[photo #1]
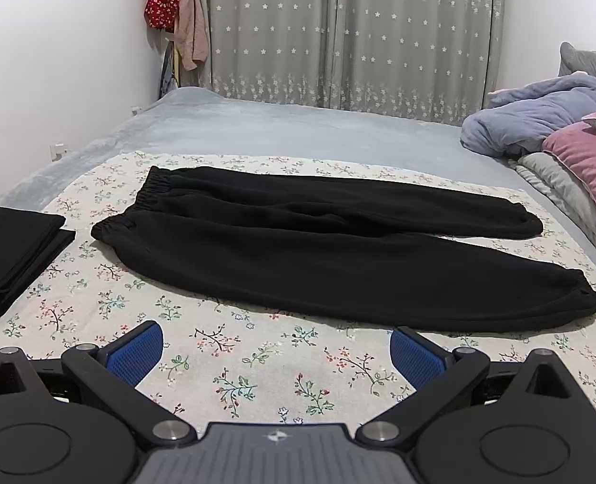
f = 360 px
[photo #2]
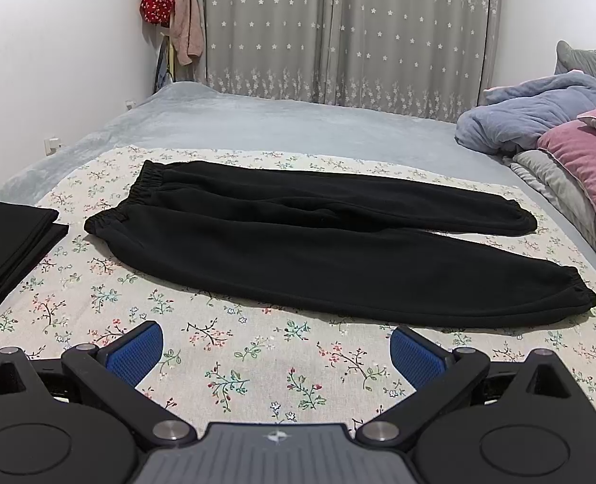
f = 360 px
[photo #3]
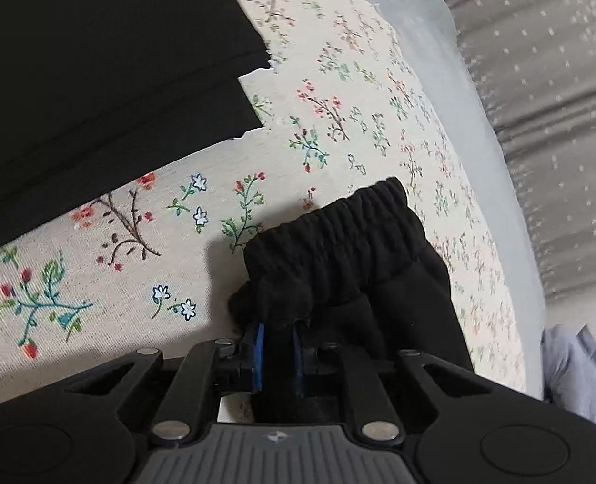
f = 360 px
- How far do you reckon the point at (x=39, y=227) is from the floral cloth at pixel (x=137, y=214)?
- My estimate is 4.1cm.
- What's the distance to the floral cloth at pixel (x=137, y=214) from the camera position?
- Approximately 13.5cm.
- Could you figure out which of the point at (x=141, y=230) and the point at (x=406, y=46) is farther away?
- It's the point at (x=406, y=46).
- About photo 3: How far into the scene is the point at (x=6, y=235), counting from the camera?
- It's 8.6cm away.
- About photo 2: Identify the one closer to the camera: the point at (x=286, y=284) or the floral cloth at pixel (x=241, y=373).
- The floral cloth at pixel (x=241, y=373).
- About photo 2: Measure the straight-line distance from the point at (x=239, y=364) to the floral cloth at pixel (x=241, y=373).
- My estimate is 1.0cm.
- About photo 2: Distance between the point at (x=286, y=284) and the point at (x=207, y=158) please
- Roughly 50.0cm in a straight line.
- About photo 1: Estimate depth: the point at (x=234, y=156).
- About 87.9cm from the camera.
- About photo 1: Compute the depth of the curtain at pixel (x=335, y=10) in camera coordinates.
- About 207.7cm.
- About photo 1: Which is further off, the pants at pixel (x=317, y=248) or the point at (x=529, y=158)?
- It would be the point at (x=529, y=158).
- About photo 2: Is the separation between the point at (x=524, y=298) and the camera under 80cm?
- Yes.
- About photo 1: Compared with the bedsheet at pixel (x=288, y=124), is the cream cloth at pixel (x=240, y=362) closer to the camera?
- Yes.
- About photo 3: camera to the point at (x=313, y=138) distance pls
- Close to 24.0cm.
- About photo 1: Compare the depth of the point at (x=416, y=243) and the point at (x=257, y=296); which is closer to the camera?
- Closer: the point at (x=257, y=296)
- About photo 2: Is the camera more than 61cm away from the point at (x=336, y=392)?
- No.
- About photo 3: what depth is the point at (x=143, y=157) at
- Close to 12.8cm.
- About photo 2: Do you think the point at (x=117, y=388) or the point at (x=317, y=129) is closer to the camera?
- Closer: the point at (x=117, y=388)
